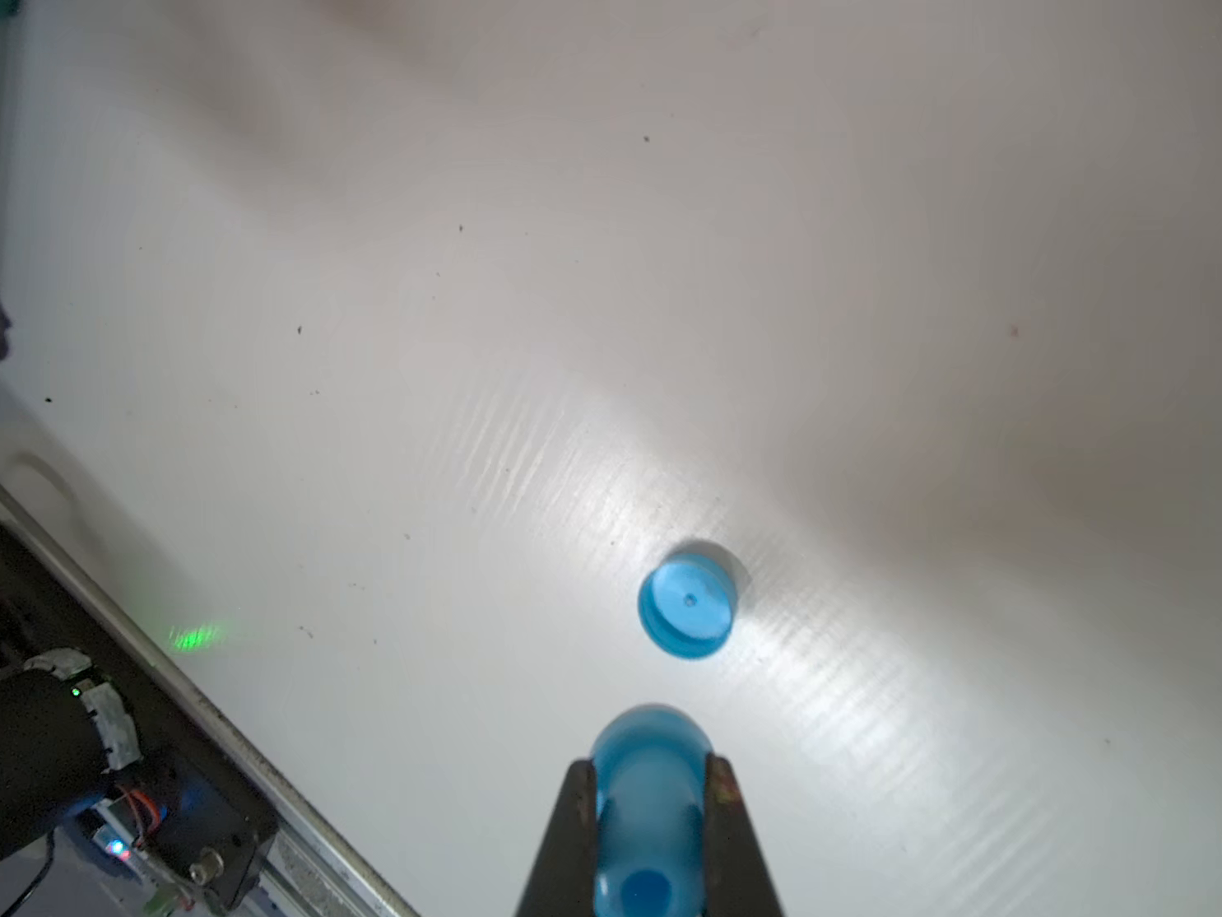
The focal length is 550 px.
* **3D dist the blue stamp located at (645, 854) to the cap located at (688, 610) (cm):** 7
